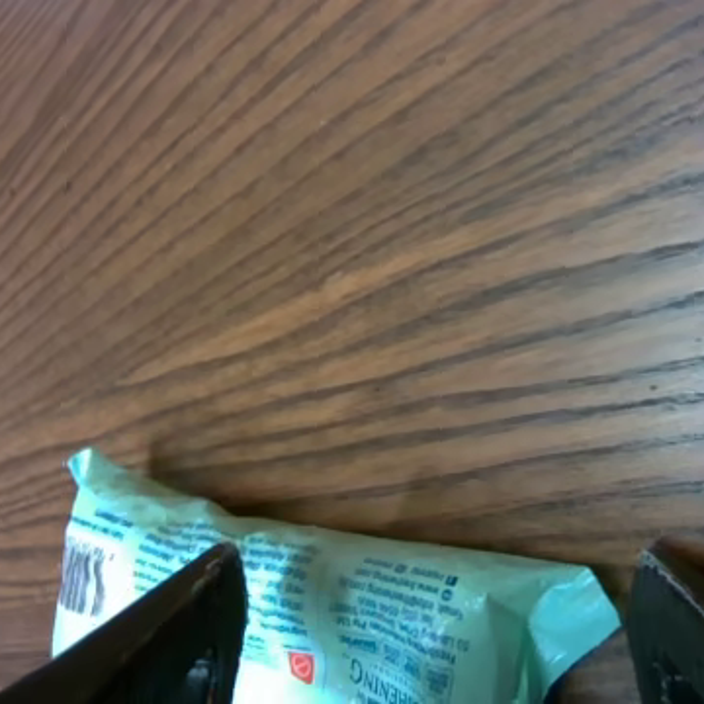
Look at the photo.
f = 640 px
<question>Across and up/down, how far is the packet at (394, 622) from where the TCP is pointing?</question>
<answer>0.3 in left, 0.5 in down</answer>
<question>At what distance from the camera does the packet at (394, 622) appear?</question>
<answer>4.1 in</answer>
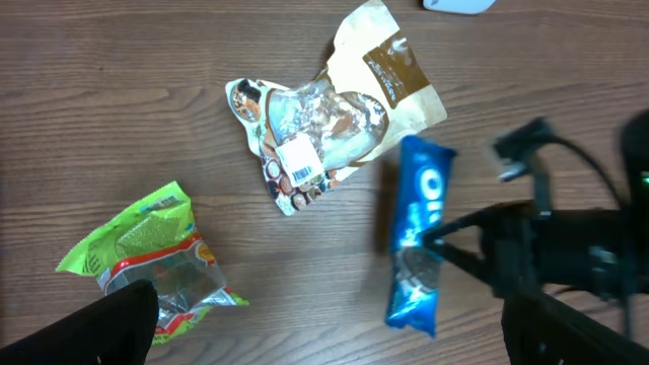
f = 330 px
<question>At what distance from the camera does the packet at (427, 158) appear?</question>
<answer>12.8 in</answer>
